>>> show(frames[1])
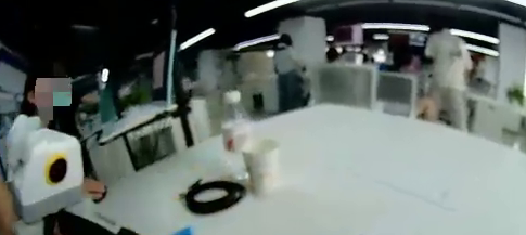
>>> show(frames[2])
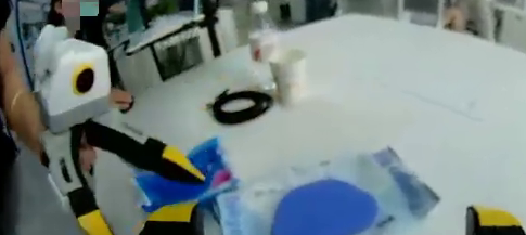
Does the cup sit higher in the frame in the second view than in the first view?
yes
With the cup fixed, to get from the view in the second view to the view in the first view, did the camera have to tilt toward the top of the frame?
yes
